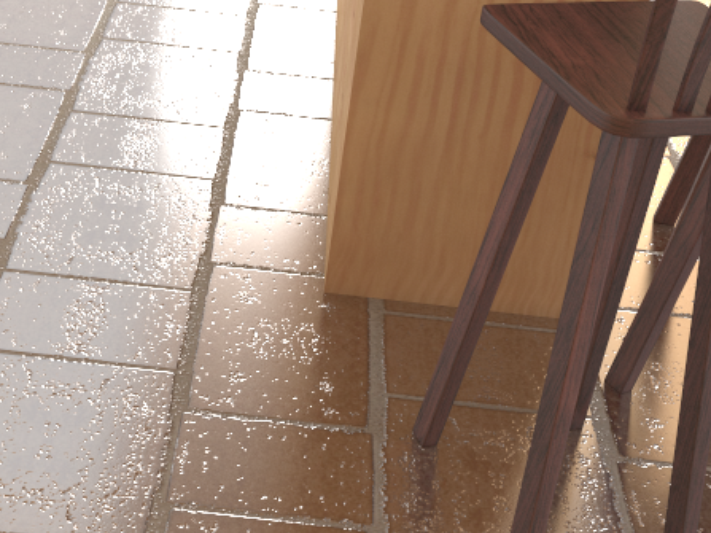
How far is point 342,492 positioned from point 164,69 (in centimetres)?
185

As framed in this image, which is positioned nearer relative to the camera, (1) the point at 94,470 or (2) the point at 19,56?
(1) the point at 94,470

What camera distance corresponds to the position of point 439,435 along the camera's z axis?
2.63 metres

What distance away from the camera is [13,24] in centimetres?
414

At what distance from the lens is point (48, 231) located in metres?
3.14

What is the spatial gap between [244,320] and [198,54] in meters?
1.40

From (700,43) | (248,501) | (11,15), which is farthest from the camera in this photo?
(11,15)

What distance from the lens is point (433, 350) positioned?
293 cm

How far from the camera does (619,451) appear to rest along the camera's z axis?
107 inches

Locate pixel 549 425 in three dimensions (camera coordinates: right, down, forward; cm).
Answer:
(30, 25, 222)

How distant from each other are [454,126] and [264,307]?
549 millimetres

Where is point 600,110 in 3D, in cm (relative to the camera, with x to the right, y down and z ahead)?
(33, -21, 193)

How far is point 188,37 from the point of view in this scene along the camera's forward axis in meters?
4.21

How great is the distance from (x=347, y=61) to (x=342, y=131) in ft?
0.79

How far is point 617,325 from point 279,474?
95cm

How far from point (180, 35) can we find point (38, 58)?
1.53 ft

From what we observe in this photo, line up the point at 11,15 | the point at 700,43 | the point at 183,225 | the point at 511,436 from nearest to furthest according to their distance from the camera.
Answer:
1. the point at 700,43
2. the point at 511,436
3. the point at 183,225
4. the point at 11,15

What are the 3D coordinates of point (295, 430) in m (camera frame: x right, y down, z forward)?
(-0.11, 0.31, 2.63)

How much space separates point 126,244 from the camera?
3.14 meters

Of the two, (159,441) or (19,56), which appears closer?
(159,441)

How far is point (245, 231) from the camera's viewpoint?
3.25m

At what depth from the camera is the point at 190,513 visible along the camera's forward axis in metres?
2.40

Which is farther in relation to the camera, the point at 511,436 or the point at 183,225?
the point at 183,225
